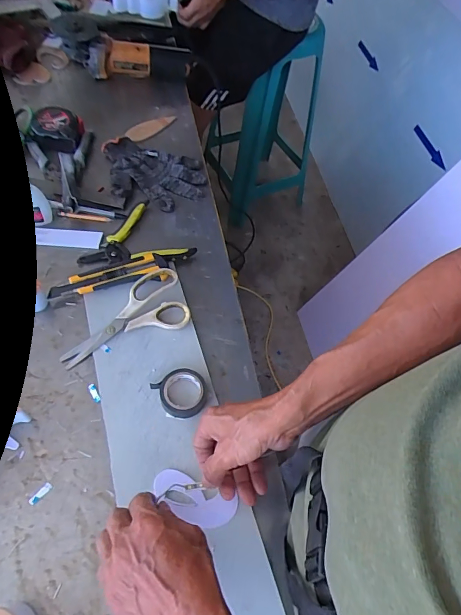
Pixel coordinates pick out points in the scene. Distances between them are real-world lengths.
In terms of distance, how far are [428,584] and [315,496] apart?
0.398 ft

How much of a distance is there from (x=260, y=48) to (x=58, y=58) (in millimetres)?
526

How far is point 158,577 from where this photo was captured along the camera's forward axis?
308mm

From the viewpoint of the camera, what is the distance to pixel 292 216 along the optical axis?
1728 millimetres

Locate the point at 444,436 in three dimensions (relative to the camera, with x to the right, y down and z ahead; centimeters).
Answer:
(13.1, 7.9, 24.2)

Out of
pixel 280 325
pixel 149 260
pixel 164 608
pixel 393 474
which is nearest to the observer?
pixel 393 474

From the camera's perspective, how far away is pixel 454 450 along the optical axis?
9.24 inches

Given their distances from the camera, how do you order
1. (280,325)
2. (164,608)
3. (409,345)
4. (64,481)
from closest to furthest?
(164,608) < (409,345) < (64,481) < (280,325)

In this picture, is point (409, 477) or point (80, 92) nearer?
point (409, 477)

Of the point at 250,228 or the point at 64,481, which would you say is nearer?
the point at 64,481

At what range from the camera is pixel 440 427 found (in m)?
0.250

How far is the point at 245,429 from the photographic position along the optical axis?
37.8 cm

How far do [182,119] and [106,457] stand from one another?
0.651 metres

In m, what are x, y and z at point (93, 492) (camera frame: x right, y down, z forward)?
(-0.151, 0.204, 0.436)

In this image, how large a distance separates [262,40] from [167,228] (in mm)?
734

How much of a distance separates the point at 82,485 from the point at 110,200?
0.436 metres

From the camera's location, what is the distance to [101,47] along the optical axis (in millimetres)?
787

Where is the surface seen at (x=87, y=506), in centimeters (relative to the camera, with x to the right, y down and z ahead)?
(-15.5, 21.6, 42.8)

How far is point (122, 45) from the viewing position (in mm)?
798

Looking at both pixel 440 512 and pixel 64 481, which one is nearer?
pixel 440 512

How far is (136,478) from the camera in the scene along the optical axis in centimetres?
44.7

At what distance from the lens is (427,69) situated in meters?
1.273

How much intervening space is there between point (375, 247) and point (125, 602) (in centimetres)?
107.0
